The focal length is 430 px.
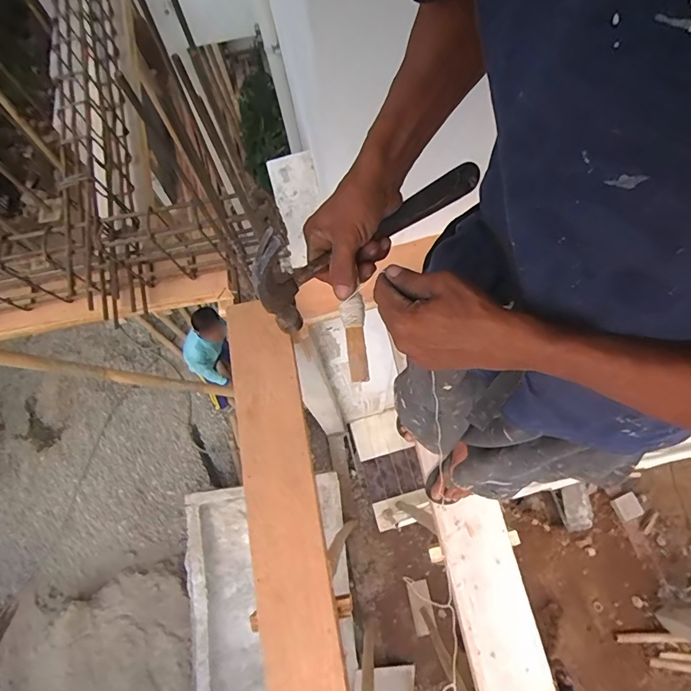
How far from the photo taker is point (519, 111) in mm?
233

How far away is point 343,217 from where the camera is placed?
37.5cm

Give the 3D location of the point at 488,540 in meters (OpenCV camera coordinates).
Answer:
(0.392, 0.532, 1.172)

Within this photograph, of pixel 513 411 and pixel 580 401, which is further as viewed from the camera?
pixel 513 411

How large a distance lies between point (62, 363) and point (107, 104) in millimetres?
1141

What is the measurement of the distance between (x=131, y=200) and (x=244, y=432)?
926 millimetres

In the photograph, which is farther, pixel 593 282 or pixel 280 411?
pixel 280 411

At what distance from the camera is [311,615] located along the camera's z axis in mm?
1056

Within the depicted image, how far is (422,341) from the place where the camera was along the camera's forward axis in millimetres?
328

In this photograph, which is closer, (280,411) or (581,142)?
(581,142)

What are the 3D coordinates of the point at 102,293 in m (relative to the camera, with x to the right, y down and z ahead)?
(-0.735, -0.158, 1.307)

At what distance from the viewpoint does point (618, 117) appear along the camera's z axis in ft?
0.620

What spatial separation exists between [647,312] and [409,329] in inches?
6.01

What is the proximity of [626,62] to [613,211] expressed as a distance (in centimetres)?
7.6

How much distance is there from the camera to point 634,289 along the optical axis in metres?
0.248

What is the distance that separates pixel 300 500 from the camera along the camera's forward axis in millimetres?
1156

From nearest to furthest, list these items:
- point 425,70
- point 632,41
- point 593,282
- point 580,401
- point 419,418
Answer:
point 632,41 → point 593,282 → point 425,70 → point 580,401 → point 419,418

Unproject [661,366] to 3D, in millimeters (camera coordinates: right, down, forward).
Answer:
(204, 13, 270)

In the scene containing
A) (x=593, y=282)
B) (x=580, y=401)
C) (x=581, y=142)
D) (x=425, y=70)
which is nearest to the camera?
(x=581, y=142)

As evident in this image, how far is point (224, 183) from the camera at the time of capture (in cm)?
113.5

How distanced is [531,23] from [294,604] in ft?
3.893

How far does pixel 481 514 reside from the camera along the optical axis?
1189 millimetres

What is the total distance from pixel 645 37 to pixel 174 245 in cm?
131.7
